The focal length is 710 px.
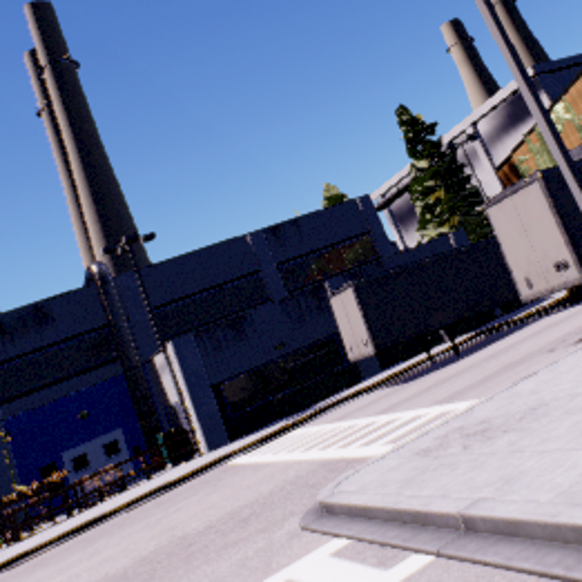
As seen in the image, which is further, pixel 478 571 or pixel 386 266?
pixel 386 266

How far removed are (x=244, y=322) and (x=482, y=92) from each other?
47.1 meters

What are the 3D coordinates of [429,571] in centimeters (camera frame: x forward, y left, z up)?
(802, -146, -277)

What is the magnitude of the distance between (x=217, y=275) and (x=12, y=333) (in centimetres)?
1108

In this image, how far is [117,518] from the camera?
26.3 m

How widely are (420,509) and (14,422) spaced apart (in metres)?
32.9

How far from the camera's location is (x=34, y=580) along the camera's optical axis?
20.5 metres

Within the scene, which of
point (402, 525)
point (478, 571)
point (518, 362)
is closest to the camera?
point (478, 571)

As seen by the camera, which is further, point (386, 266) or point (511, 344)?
point (386, 266)

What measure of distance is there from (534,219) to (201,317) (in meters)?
27.2

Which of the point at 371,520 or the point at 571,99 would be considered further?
the point at 571,99

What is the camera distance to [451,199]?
4272 cm

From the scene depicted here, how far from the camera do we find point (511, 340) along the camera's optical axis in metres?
26.3

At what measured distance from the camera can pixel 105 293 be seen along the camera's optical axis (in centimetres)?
3960

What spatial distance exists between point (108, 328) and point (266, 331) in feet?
34.1

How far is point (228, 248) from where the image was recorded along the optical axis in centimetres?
4349

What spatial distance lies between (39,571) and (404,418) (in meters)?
10.8

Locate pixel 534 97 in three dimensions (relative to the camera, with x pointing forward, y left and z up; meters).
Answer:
(11.03, -4.00, 3.19)

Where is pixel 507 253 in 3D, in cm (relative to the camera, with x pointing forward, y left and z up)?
(1910, -589, 113)

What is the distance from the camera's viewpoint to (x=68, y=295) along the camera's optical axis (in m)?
40.2

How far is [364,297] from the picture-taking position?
28.2 m

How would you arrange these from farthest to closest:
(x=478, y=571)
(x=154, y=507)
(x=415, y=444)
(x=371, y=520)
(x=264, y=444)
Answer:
(x=264, y=444), (x=154, y=507), (x=415, y=444), (x=371, y=520), (x=478, y=571)

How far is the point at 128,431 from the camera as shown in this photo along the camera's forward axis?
39900mm
